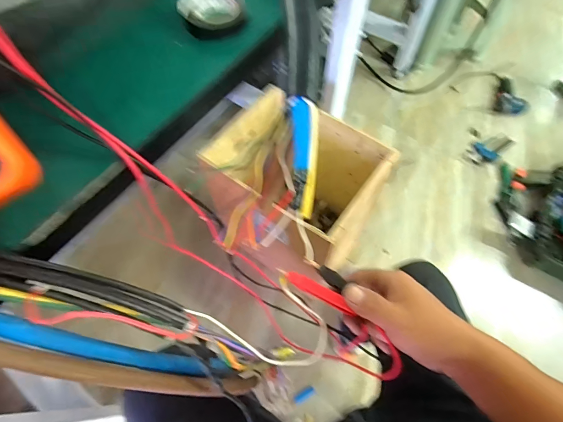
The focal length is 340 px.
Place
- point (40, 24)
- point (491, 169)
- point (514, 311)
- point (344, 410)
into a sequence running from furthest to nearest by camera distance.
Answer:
point (491, 169) → point (514, 311) → point (344, 410) → point (40, 24)

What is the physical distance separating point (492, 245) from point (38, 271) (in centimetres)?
132.8

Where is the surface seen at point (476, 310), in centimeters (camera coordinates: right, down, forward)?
(67.1, 34.2, 116.3)

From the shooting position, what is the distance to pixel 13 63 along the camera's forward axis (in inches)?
10.94

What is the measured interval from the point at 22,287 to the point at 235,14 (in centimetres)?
35.1

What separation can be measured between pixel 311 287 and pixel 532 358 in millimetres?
1169

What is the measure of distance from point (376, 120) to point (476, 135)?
42.0cm

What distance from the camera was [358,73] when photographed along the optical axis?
159.1 cm

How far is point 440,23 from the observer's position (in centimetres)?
149.2

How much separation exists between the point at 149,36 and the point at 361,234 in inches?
37.69

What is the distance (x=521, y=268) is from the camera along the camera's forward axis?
3.765ft

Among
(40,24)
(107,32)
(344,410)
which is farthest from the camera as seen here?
(344,410)

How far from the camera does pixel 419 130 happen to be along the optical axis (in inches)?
57.74

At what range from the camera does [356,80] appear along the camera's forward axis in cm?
158.9

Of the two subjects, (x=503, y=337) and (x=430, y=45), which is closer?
(x=503, y=337)

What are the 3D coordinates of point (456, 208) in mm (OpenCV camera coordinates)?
(655, -9, 1265)

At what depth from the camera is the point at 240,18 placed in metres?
0.399

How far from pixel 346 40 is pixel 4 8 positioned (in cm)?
70.1

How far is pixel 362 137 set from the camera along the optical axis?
2.627 feet

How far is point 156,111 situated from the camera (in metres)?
0.335

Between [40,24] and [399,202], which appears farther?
[399,202]

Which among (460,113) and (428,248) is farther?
(460,113)

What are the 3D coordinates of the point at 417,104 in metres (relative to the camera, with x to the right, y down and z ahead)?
(0.622, -0.488, 1.548)
